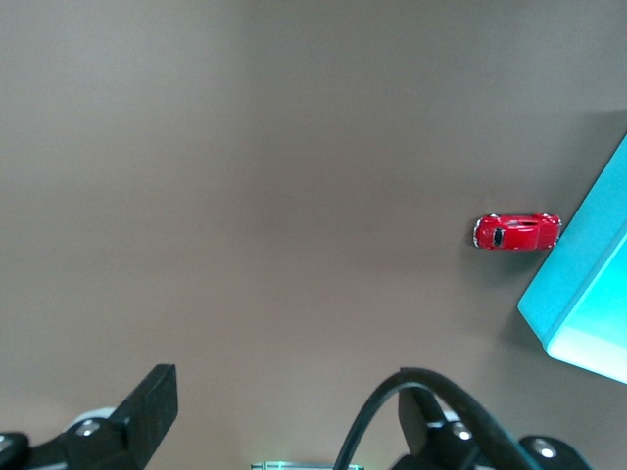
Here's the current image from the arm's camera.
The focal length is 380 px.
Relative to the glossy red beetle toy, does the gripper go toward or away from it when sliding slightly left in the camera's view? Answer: away from
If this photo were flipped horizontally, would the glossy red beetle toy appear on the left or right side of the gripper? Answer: left
